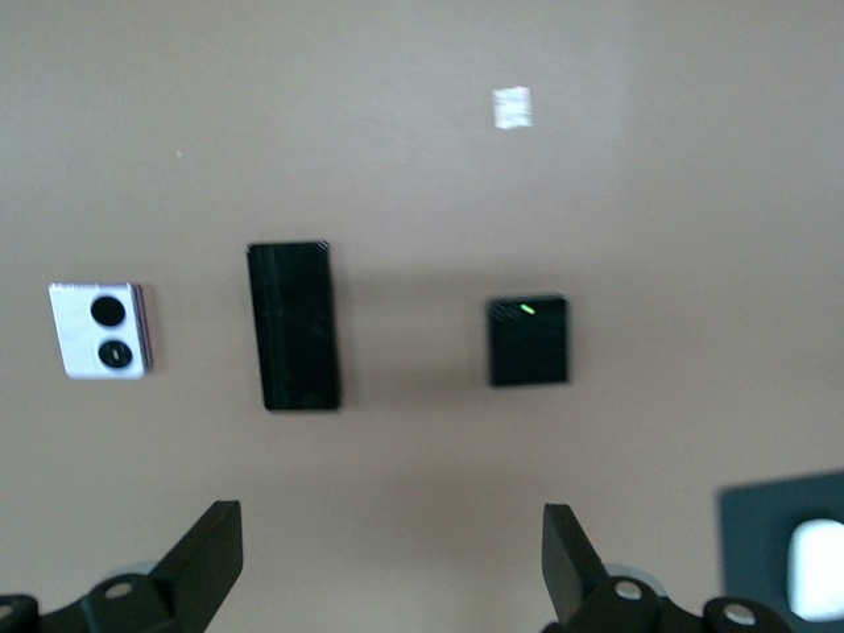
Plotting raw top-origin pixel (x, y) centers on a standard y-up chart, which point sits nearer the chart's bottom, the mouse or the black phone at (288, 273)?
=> the black phone
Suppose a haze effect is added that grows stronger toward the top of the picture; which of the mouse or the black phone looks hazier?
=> the black phone
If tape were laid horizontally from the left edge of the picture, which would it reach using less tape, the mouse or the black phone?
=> the black phone
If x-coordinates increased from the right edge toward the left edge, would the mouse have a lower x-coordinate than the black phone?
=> yes
